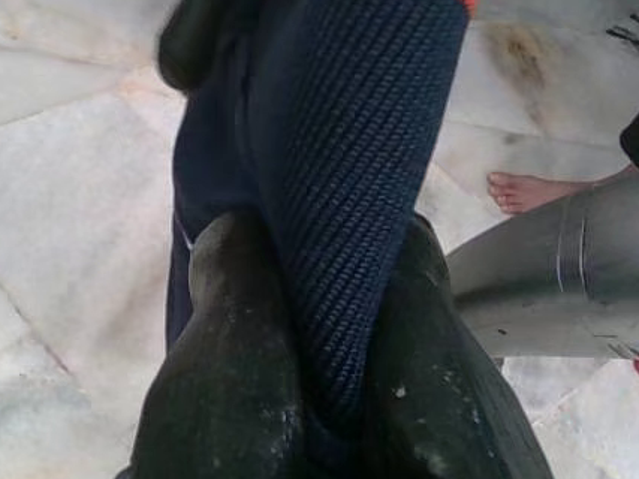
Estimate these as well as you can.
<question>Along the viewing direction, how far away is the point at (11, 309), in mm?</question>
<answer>Approximately 779 millimetres.</answer>
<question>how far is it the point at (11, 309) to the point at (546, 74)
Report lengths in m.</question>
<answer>Approximately 1.013 metres.</answer>
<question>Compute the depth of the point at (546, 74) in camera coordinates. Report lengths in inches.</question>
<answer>Approximately 45.6 inches.</answer>
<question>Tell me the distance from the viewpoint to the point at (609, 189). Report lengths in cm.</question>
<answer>Approximately 34.3 centimetres.</answer>
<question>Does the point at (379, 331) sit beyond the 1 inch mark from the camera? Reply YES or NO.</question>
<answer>YES.</answer>
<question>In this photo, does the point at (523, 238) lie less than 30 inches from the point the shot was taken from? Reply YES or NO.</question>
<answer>YES.</answer>
